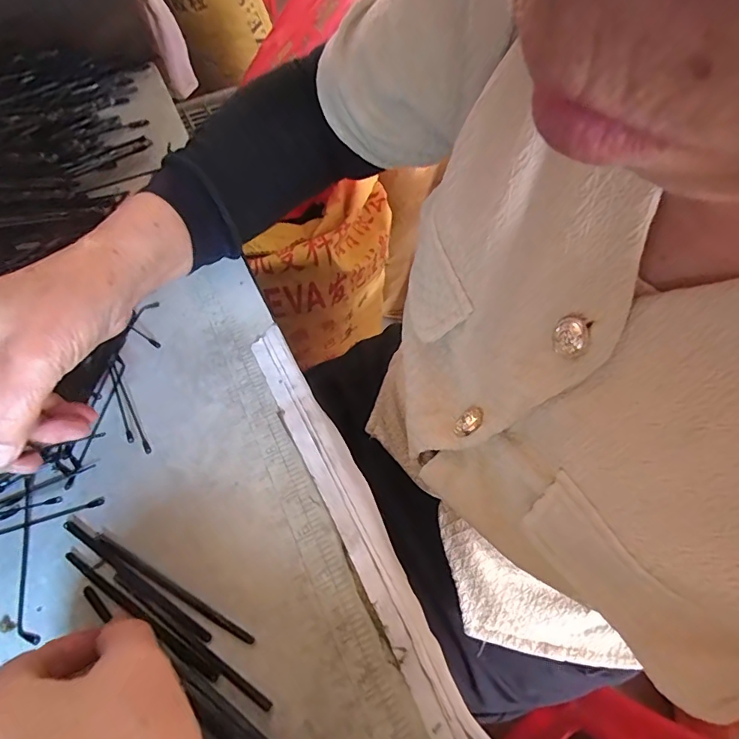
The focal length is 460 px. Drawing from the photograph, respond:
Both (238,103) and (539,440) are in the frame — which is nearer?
(539,440)

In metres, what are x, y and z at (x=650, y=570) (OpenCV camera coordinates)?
(0.100, 0.072, 0.163)

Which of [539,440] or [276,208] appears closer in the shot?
[539,440]

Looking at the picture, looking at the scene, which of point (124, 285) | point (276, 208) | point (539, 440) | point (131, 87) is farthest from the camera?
point (131, 87)

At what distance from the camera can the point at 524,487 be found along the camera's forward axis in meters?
0.219

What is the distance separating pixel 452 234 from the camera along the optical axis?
229 mm

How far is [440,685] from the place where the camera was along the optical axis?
0.689 ft

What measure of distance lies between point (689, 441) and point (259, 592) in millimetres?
200

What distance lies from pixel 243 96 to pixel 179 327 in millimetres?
162

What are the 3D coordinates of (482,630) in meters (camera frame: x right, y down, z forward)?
(0.082, 0.188, 0.330)

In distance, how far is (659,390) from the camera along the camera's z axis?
0.171m

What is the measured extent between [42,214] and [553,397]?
0.361 metres

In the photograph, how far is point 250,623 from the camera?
223 millimetres

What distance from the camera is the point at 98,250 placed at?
0.234 metres

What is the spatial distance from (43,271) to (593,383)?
25.4cm

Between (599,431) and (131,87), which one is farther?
(131,87)

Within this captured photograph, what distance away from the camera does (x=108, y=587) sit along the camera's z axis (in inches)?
9.04

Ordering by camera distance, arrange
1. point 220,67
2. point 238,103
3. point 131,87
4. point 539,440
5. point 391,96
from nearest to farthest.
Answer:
point 539,440 < point 391,96 < point 238,103 < point 131,87 < point 220,67

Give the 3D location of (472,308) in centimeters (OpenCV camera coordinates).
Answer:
(5.1, -3.0, 22.7)

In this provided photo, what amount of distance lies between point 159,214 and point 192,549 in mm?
181

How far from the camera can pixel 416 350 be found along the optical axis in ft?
0.932

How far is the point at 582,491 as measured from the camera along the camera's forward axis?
18.8 centimetres

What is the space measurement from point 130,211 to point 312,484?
0.179 metres
